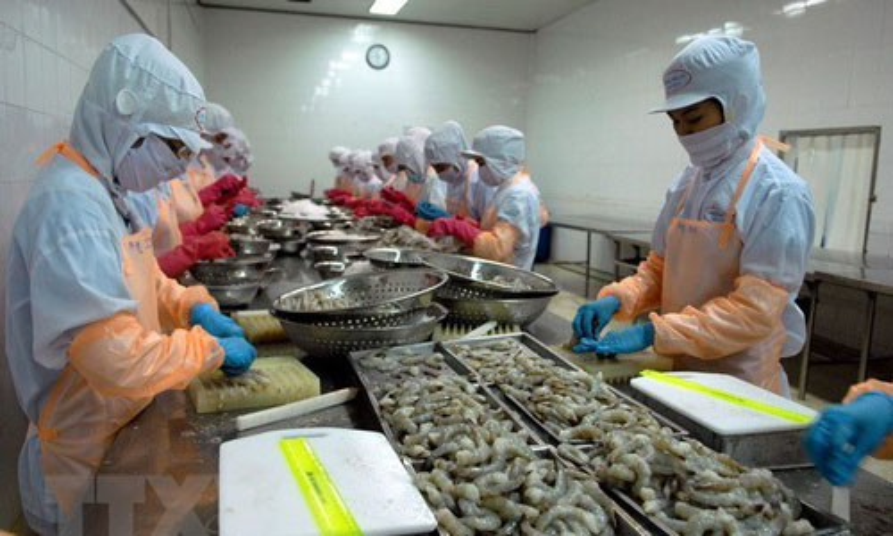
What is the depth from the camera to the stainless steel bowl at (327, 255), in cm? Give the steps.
Opposite edges: (308, 254), (344, 252)
Actual size across the line of sight ~ 20.1 cm
Apparent size = sqrt((344 - 308)**2 + (254 - 252)**2) = 36 px
Focal length ~ 600 px
Distance from the camera = focal length * actual size / apparent size = 600 * 20.1 / 36 = 335.0 cm
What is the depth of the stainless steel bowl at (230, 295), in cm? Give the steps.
Opposite edges: (208, 291), (261, 287)
Actual size across the line of sight ~ 22.4 cm
Apparent size = sqrt((261 - 208)**2 + (291 - 287)**2) = 53 px
Distance from the camera = focal length * actual size / apparent size = 600 * 22.4 / 53 = 253.6 cm
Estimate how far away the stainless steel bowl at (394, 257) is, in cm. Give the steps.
Opposite edges: (364, 257), (422, 257)
Actual size across the line of sight ~ 27.9 cm
Apparent size = 422 - 364 = 58 px
Distance from the camera = focal length * actual size / apparent size = 600 * 27.9 / 58 = 288.6 cm
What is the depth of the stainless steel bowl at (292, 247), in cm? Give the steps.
Opposite edges: (279, 246), (306, 244)
Actual size across the line of sight ~ 17.7 cm
Apparent size = sqrt((306 - 279)**2 + (246 - 244)**2) = 27 px
Distance from the camera = focal length * actual size / apparent size = 600 * 17.7 / 27 = 393.3 cm
